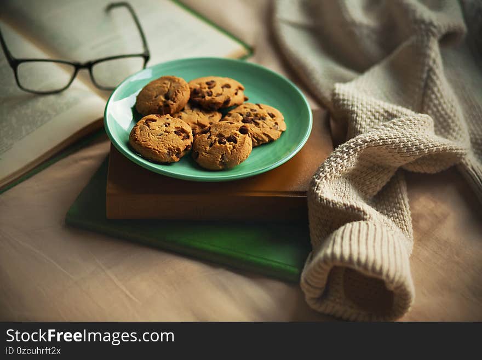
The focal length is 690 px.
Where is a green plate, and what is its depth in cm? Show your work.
Position in the image: (257, 93)
Opposite edges: (104, 113), (311, 118)
Span in pixels = √((311 - 104)² + (118 - 113)²) = 207 px
Actual span ≈ 20.7 cm
Distance = focal length · actual span / span in pixels = 690 · 20.7 / 207 = 69.0 cm
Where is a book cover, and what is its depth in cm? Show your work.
Position in the image: (201, 236)
Opposite edges: (70, 208), (305, 257)
Span in pixels = √((305 - 70)² + (257 - 208)²) = 240 px
Actual span ≈ 21.8 cm
Distance = focal length · actual span / span in pixels = 690 · 21.8 / 240 = 62.7 cm
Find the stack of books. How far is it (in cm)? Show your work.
Position in the image: (201, 218)
Opposite edges: (70, 209), (307, 209)
Span in pixels = 307 - 70 = 237 px
Actual span ≈ 21.6 cm
Distance = focal length · actual span / span in pixels = 690 · 21.6 / 237 = 62.9 cm
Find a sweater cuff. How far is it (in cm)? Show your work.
Position in the image: (360, 273)
Opposite edges: (302, 280), (409, 268)
Span in pixels = √((409 - 302)² + (280 - 268)²) = 108 px
Actual span ≈ 9.0 cm
Distance = focal length · actual span / span in pixels = 690 · 9.0 / 108 = 57.5 cm
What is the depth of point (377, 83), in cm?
75.8
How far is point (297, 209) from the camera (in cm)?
63.4
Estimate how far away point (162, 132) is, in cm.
62.9
